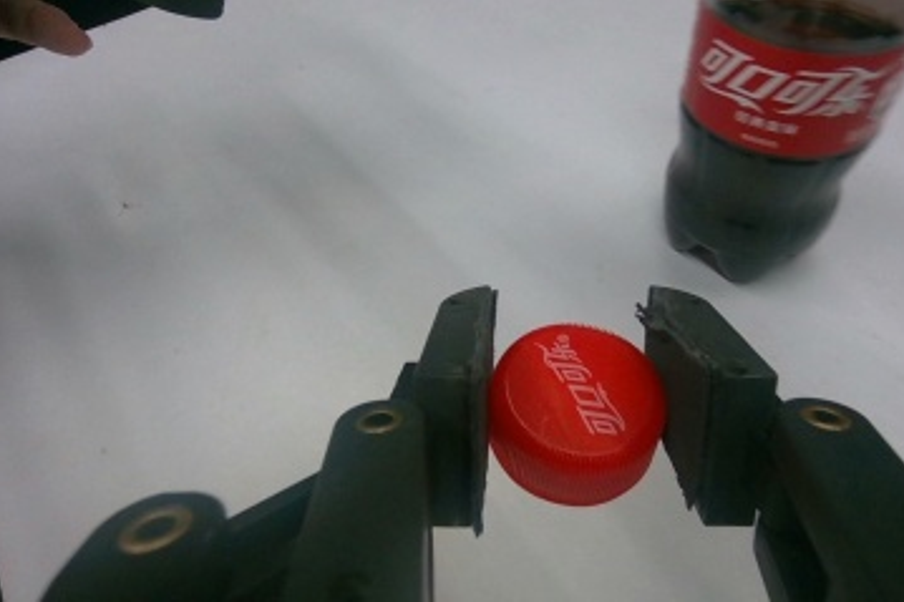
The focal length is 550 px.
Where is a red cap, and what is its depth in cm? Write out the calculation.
Location: (575, 411)
Edges: (577, 326), (577, 505)
Size in the image = 505 − 326 = 179 px
Actual size ≈ 2.5 cm
Depth = focal length × actual size ÷ size in the image = 550 × 2.5 ÷ 179 = 7.7 cm
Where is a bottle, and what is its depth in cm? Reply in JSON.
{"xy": [784, 122], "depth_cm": 15.2}
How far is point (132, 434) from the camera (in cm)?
19.6
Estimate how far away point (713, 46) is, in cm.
15.2
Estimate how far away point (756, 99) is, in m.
0.151
